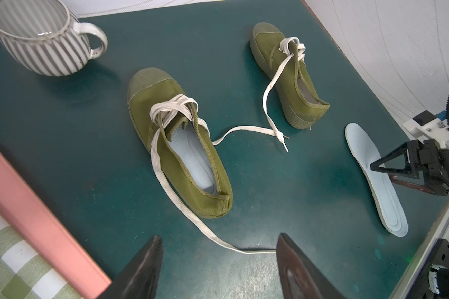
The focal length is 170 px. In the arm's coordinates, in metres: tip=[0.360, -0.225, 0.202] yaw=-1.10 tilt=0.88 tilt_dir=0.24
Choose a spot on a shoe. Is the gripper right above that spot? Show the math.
Shoe: pixel (276, 51)
Spot straight below the gripper: (187, 232)
Offset right in the picture ≈ 0.159 m
Offset up in the picture ≈ 0.325 m
Picture right, in the arm's axes = (cos(yaw), sin(yaw)) = (cos(-1.10), sin(-1.10)) = (0.454, -0.891)
Picture up, in the arm's axes = (-sin(yaw), cos(yaw)) = (0.891, 0.454)
Move = offset right · picture right + offset up · picture up = 0.159 · (0.454, -0.891) + 0.325 · (0.891, 0.454) = (0.362, 0.006) m
Goal = tip + move = (0.360, -0.225) + (0.362, 0.006) = (0.722, -0.219) m
Distance to move = √(0.362² + 0.006²) = 0.362 m
Lined up (within 0.02 m)? 0.362 ≥ 0.02, so no
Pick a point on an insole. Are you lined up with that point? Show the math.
Insole: pixel (186, 144)
Spot straight below the gripper: (187, 232)
Offset right in the picture ≈ -0.013 m
Offset up in the picture ≈ 0.127 m
Picture right, in the arm's axes = (cos(yaw), sin(yaw)) = (cos(-1.10), sin(-1.10)) = (0.454, -0.891)
Picture up, in the arm's axes = (-sin(yaw), cos(yaw)) = (0.891, 0.454)
Move = offset right · picture right + offset up · picture up = -0.013 · (0.454, -0.891) + 0.127 · (0.891, 0.454) = (0.107, 0.069) m
Goal = tip + move = (0.360, -0.225) + (0.107, 0.069) = (0.467, -0.156) m
Distance to move = √(0.107² + 0.069²) = 0.127 m
Lined up (within 0.02 m)? 0.127 ≥ 0.02, so no
